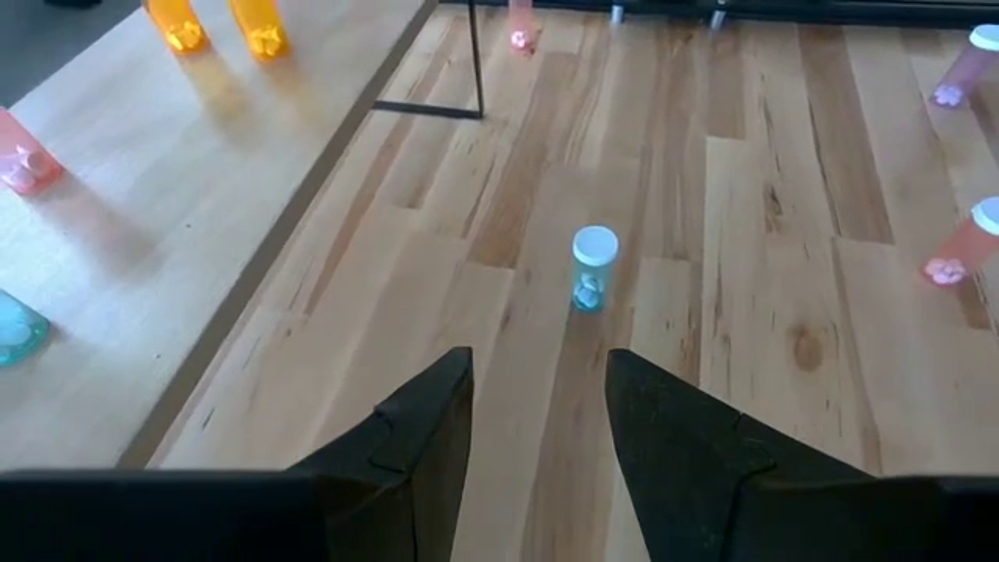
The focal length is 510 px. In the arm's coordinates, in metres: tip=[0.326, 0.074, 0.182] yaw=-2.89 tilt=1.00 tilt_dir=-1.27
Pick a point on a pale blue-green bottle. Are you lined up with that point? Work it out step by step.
Pale blue-green bottle: pixel (28, 319)
Spot straight below the gripper: (552, 547)
Gap right in the picture ≈ -0.186 m
Gap up in the picture ≈ 0.050 m
Picture right, in the arm's axes = (cos(yaw), sin(yaw)) = (cos(-2.89), sin(-2.89)) = (-0.969, -0.249)
Picture up, in the arm's axes = (-sin(yaw), cos(yaw)) = (0.249, -0.969)
Move = gap right * picture right + gap up * picture up = -0.186 * (-0.969, -0.249) + 0.050 * (0.249, -0.969) = (0.193, -0.002) m
New position = tip + move = (0.326, 0.074) + (0.193, -0.002) = (0.519, 0.072) m
Distance to move = sqrt(0.193^2 + (-0.002)^2) = 0.193 m
Lined up (within 0.02 m)? 0.193 >= 0.02, so no
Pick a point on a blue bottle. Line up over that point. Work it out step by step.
Blue bottle: pixel (595, 241)
Spot straight below the gripper: (552, 547)
Gap right in the picture ≈ 0.036 m
Gap up in the picture ≈ 0.155 m
Picture right, in the arm's axes = (cos(yaw), sin(yaw)) = (cos(-2.89), sin(-2.89)) = (-0.969, -0.249)
Picture up, in the arm's axes = (-sin(yaw), cos(yaw)) = (0.249, -0.969)
Move = gap right * picture right + gap up * picture up = 0.036 * (-0.969, -0.249) + 0.155 * (0.249, -0.969) = (0.004, -0.159) m
New position = tip + move = (0.326, 0.074) + (0.004, -0.159) = (0.330, -0.085) m
Distance to move = sqrt(0.004^2 + (-0.159)^2) = 0.159 m
Lined up before moving (within 0.02 m)? 0.159 >= 0.02, so no
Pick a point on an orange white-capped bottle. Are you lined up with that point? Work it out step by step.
Orange white-capped bottle: pixel (970, 247)
Spot straight below the gripper: (552, 547)
Gap right in the picture ≈ 0.271 m
Gap up in the picture ≈ 0.156 m
Picture right, in the arm's axes = (cos(yaw), sin(yaw)) = (cos(-2.89), sin(-2.89)) = (-0.969, -0.249)
Picture up, in the arm's axes = (-sin(yaw), cos(yaw)) = (0.249, -0.969)
Move = gap right * picture right + gap up * picture up = 0.271 * (-0.969, -0.249) + 0.156 * (0.249, -0.969) = (-0.224, -0.219) m
New position = tip + move = (0.326, 0.074) + (-0.224, -0.219) = (0.102, -0.145) m
Distance to move = sqrt((-0.224)^2 + (-0.219)^2) = 0.313 m
Lined up (within 0.02 m)? 0.313 >= 0.02, so no
